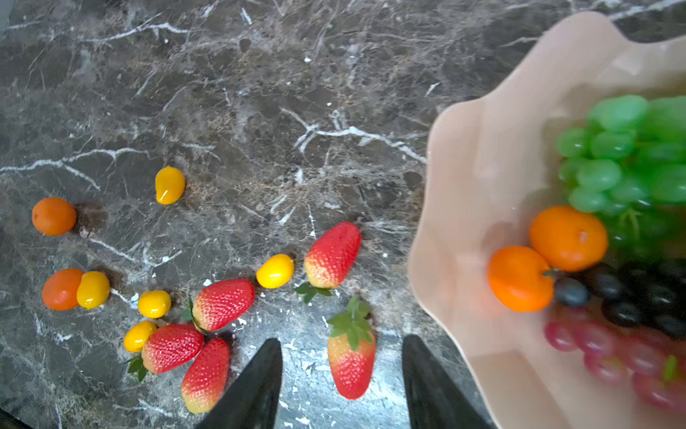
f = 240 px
With y measured upward from the image's bottom edge, which of the strawberry at pixel (205, 377) or the small yellow fruit at pixel (275, 273) comes first when sorting by y descending? The small yellow fruit.
Is the claim 'the orange at pixel (568, 234) is not on the right side of the photo' correct? No.
A person facing the same way as the camera: which side of the small yellow fruit at pixel (275, 273) is the orange at pixel (568, 234) on for them, left or right? Right.
If the robot's leftward approach in the camera view was meant to end in line with the small yellow fruit at pixel (275, 273), which error did it make, overshot or stopped short? Stopped short.
